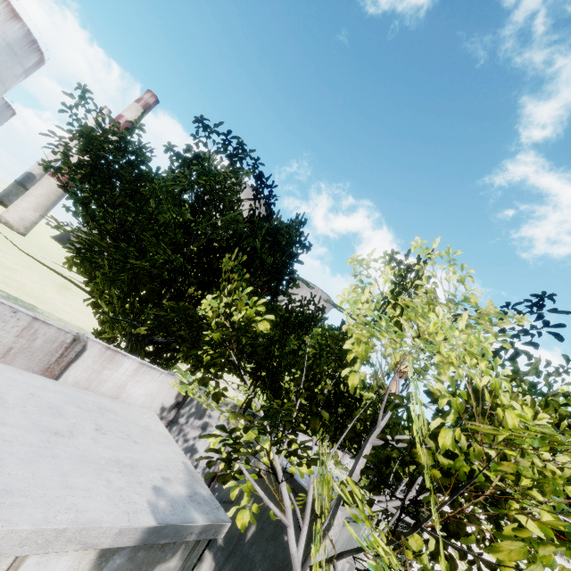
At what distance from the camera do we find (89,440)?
2930mm

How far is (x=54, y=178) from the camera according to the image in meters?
52.9

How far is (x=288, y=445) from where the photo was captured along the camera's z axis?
377 centimetres

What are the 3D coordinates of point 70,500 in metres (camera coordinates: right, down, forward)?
(-1.60, 1.60, 2.12)

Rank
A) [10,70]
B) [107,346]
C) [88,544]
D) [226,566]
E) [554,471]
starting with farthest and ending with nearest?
[10,70] > [226,566] > [107,346] > [554,471] > [88,544]

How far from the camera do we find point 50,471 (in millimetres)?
2250

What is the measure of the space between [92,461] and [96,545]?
74 centimetres

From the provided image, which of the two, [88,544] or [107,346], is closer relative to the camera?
[88,544]

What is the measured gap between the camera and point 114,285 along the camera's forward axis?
7266 millimetres

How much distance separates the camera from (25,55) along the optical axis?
62.4m

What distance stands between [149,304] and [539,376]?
8.64 m

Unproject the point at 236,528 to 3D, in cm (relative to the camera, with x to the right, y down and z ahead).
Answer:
(-108, 542, 637)

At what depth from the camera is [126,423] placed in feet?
12.3

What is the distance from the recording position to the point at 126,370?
19.2ft

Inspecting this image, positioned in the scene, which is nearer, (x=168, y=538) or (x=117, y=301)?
(x=168, y=538)

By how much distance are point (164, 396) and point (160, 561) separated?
13.9ft

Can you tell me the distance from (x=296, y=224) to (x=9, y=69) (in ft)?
299

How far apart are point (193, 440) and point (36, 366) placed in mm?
4364

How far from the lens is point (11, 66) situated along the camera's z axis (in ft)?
201

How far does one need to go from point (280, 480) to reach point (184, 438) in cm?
419

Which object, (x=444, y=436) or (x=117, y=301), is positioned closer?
(x=444, y=436)

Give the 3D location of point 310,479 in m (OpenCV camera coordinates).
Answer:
(0.47, 3.57, 5.26)

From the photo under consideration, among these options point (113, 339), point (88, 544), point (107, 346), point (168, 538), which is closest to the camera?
point (88, 544)
